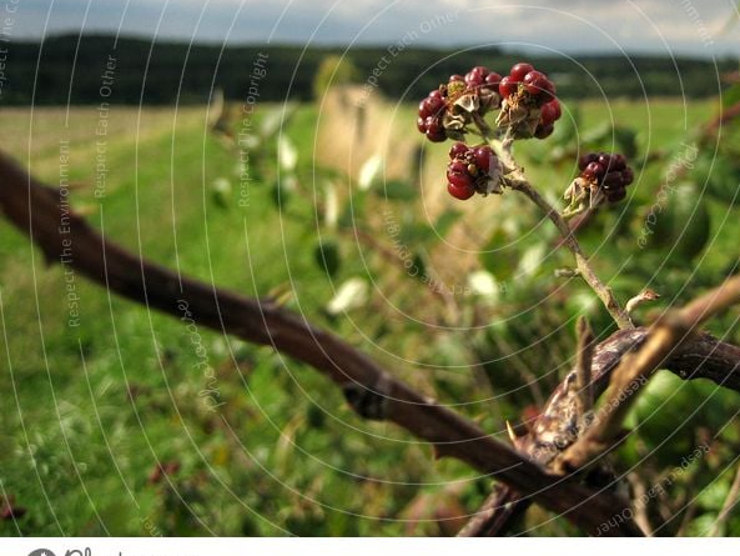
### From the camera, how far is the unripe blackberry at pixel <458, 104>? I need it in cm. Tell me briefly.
Depth: 20.0 centimetres.

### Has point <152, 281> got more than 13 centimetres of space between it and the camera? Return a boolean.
True

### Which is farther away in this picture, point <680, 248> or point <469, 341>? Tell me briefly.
Point <469, 341> lies farther out.

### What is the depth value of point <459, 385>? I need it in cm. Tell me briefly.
38.4 centimetres, roughly.

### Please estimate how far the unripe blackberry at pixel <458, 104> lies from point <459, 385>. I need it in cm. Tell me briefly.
roughly 19.6 centimetres

